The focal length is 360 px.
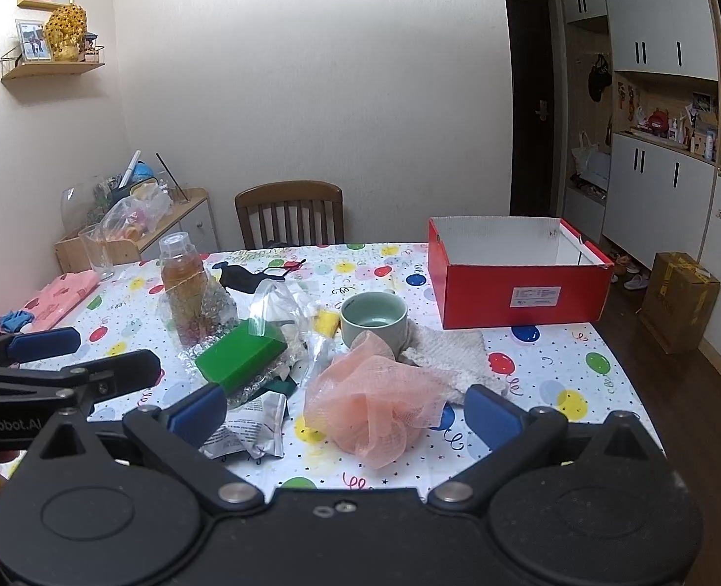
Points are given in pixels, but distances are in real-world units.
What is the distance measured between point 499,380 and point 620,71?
2.646m

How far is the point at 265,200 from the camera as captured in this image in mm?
1426

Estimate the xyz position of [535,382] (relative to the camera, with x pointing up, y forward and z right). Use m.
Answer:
(-0.116, 0.434, 0.231)

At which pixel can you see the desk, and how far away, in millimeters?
[542,360], 469 millimeters

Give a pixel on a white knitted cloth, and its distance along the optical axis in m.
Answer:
(448,355), 0.495 m

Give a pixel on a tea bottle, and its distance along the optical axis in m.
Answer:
(186,281), 0.460 m

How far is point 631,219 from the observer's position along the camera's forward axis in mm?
1975

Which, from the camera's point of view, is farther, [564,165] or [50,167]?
[564,165]

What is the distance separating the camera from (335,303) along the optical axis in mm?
642

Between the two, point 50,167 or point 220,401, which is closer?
point 220,401

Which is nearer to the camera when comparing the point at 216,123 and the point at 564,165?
the point at 216,123

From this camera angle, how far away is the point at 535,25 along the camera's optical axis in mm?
2260

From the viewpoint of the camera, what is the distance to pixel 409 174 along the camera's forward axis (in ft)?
4.698

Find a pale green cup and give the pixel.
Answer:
(375, 318)

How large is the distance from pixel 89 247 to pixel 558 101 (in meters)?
3.414

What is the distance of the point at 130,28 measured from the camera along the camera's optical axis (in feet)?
3.344

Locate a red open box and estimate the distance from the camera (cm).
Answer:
(517, 286), 49.9 cm

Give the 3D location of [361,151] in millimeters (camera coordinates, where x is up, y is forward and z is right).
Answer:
(562, 1383, 7)

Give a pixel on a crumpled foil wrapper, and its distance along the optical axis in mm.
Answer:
[252, 429], 352 mm

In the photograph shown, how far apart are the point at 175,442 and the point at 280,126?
1.453 metres

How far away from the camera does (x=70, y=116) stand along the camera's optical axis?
881 mm

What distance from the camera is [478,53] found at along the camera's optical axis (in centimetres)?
117.7

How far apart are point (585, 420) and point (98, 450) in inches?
18.37
